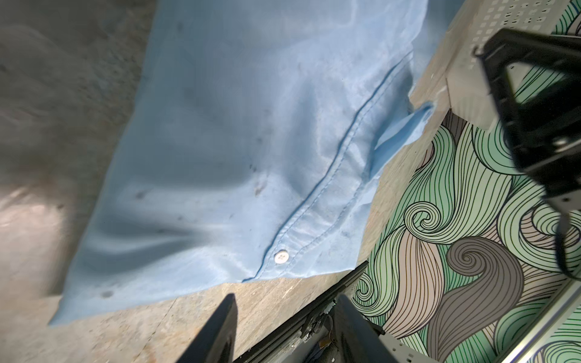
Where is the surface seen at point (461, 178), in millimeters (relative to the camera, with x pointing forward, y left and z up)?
(627, -542, 21)

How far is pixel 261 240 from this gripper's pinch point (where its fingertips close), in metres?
0.045

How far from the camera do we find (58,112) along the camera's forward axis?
2.81 inches

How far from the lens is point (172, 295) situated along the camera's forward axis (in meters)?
0.115

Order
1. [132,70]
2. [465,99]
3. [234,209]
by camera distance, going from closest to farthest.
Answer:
[132,70]
[234,209]
[465,99]

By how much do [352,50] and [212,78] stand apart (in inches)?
2.59

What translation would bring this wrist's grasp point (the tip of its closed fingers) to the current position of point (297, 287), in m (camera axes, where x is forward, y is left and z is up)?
(0.234, -0.020, -0.103)

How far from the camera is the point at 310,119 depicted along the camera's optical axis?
102mm

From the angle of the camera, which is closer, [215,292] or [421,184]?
[215,292]

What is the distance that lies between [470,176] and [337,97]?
2.420 feet

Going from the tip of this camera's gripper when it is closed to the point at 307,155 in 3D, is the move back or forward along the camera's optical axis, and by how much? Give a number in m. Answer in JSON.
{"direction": "forward", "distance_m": 0.019}

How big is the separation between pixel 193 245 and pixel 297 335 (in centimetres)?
44.8

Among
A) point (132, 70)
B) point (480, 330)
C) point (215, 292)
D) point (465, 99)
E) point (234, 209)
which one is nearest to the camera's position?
point (132, 70)

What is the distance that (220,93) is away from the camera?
3.15 inches

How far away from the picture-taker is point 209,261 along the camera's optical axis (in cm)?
11.6

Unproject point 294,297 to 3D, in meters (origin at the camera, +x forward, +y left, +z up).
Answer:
(0.341, -0.015, -0.175)

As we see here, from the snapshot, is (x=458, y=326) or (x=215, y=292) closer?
(x=215, y=292)

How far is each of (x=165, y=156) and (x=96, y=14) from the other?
4.7 cm

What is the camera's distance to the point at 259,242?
133 mm

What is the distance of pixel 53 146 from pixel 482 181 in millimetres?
847

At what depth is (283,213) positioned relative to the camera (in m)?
0.128

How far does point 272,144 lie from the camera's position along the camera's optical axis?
9.9 centimetres

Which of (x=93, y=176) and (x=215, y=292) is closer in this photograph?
(x=93, y=176)

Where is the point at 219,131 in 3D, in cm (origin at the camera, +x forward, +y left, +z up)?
(8.6, 2.8, 2.1)

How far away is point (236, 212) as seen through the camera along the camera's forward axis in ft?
0.354

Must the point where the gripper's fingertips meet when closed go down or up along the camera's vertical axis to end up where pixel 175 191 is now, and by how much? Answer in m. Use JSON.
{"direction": "up", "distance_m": 0.049}

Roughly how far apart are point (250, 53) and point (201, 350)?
3.80 inches
